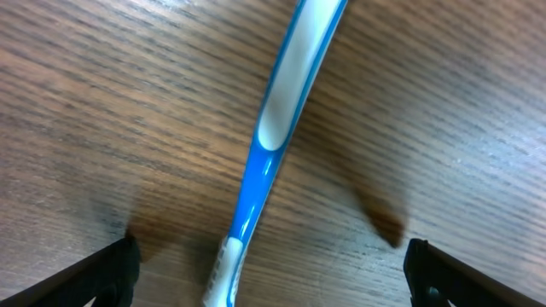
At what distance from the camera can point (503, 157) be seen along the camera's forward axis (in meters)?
0.086

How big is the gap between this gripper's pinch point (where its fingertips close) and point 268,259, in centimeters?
0.7

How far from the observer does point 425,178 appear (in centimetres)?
8.8

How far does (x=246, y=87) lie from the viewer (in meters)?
0.074

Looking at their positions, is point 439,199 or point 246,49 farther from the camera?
point 439,199

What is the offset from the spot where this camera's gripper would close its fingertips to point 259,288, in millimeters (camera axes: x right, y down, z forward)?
(-4, 18, 12)

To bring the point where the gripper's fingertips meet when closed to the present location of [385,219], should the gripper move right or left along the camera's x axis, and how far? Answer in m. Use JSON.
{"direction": "right", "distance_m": 0.039}

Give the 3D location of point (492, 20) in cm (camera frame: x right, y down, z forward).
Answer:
(5.5, -3.4, 6.9)

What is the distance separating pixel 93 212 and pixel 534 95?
0.138 m

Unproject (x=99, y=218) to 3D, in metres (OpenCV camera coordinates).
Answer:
(-0.057, 0.021, 0.090)

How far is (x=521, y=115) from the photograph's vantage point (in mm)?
80

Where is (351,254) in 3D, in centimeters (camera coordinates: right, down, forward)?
(2.8, 3.7, 10.1)

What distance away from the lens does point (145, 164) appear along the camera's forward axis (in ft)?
0.270

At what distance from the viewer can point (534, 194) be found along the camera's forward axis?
3.65 inches

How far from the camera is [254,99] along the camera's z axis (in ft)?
0.247

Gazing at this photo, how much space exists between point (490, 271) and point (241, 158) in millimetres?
108

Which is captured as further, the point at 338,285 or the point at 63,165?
the point at 338,285

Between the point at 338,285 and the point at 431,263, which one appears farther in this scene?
the point at 338,285

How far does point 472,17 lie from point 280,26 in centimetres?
4.8

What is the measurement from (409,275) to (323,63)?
75 millimetres

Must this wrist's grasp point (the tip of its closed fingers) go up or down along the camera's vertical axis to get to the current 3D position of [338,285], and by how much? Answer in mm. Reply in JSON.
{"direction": "down", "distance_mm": 18}

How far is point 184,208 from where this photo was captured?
9.0 centimetres

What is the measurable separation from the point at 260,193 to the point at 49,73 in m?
0.065

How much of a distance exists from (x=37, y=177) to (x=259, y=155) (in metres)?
0.067

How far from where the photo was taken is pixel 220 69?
72mm
